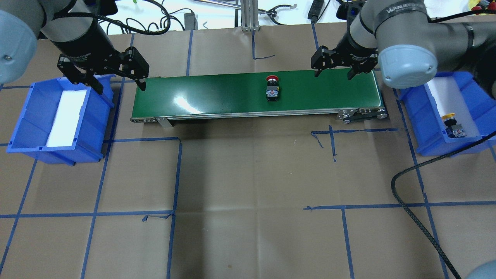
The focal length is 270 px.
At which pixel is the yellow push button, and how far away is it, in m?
(454, 130), 0.796 m
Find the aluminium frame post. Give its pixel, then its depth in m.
(249, 8), 0.974 m
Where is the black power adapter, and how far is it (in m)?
(190, 20), 1.209 m
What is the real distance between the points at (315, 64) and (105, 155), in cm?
70.3
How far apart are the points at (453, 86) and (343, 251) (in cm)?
64.8
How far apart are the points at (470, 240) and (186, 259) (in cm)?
76.7
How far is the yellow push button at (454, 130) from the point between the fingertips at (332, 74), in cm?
41.6
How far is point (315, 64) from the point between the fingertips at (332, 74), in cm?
9.3
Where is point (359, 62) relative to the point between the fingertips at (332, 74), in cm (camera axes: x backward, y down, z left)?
12.4, 0.3, -2.1
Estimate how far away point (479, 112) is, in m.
0.811
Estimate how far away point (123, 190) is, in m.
0.832
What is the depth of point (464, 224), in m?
0.744
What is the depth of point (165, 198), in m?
0.813
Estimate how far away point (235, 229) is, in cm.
76.9
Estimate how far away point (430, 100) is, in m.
0.759
